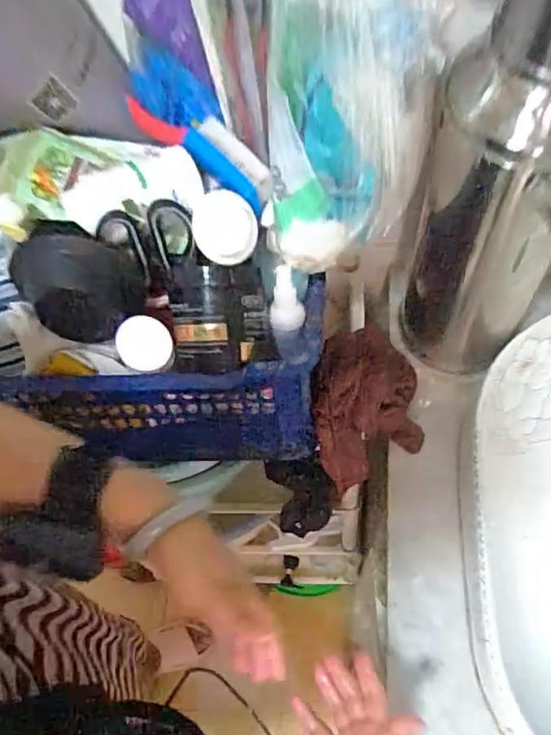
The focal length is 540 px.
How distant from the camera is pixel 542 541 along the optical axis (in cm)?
65.3

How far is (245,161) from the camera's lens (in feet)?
1.83

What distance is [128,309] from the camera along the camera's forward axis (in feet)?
1.78

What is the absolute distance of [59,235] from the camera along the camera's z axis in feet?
1.64

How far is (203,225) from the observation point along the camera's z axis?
0.54 meters

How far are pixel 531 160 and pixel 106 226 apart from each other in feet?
1.15

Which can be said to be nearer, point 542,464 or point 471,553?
point 471,553

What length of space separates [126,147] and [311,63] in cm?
22.5

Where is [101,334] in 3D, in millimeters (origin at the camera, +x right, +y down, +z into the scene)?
(-156, -10, 550)

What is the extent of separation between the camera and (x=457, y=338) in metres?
0.67

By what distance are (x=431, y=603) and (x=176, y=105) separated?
1.772ft

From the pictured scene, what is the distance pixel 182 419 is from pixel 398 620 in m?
0.32

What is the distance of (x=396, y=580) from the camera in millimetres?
561

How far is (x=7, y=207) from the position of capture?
1.763 feet

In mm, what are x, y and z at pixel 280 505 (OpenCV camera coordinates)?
(10, 215, 767)

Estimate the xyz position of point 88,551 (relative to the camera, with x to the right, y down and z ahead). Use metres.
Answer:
(-0.127, 0.133, 0.362)

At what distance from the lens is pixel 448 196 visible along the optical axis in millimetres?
569

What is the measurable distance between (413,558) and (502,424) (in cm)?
21.0

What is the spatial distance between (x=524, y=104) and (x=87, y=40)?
0.37 m
